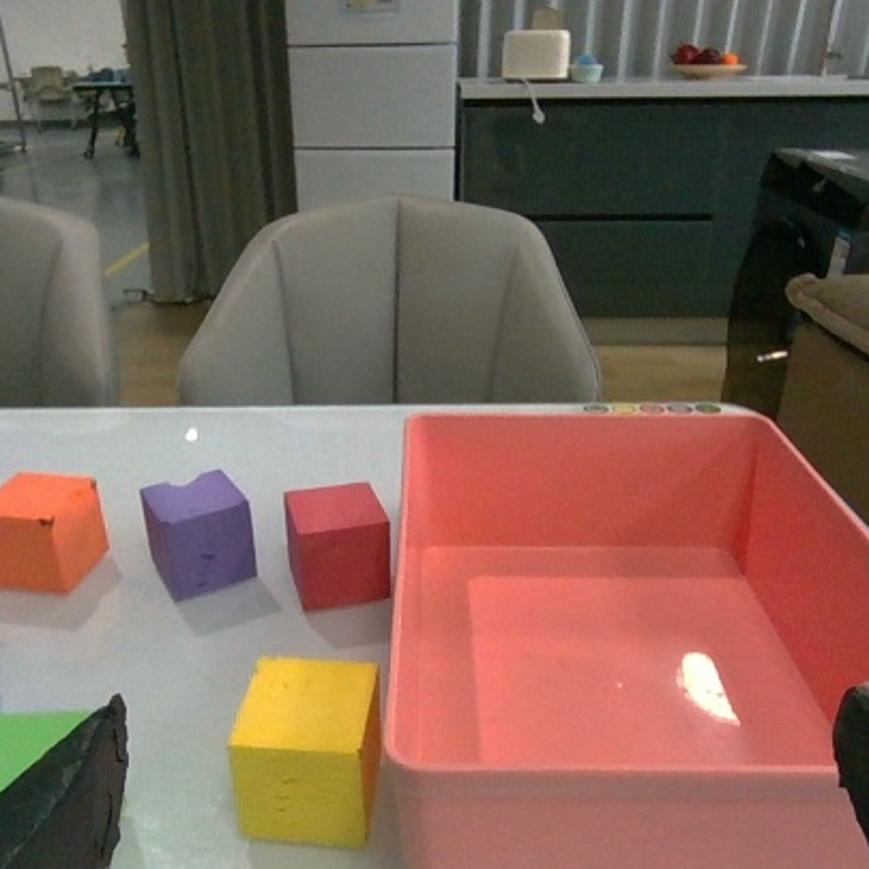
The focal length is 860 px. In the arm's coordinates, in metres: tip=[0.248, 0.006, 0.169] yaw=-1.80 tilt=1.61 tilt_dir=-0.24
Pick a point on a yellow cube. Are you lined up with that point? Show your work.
Yellow cube: at (307, 749)
Spot straight below the gripper: below the image
Error right in the image ≈ -0.044 m
Error up in the image ≈ 0.205 m
Image right, in the arm's axes = (cos(yaw), sin(yaw)) = (cos(-1.80), sin(-1.80)) = (-0.227, -0.974)
Image up, in the arm's axes = (-sin(yaw), cos(yaw)) = (0.974, -0.227)
Move = error right × image right + error up × image up = -0.044 × (-0.227, -0.974) + 0.205 × (0.974, -0.227) = (0.210, -0.004) m
Goal = tip + move = (0.248, 0.006) + (0.210, -0.004) = (0.458, 0.002) m
Distance to move = √(0.210² + (-0.004)²) = 0.210 m
Lined up (within 0.02 m)? 0.210 ≥ 0.02, so no
